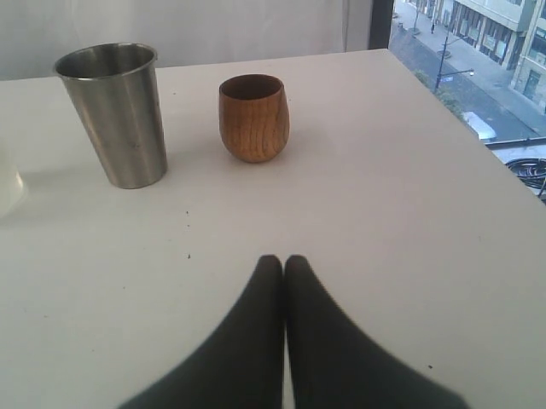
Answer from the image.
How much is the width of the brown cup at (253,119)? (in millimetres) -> 77 mm
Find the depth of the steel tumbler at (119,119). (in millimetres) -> 386 mm
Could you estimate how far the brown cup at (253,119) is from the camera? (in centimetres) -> 43.4 cm
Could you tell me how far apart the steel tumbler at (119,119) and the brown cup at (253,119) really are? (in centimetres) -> 13.0 cm
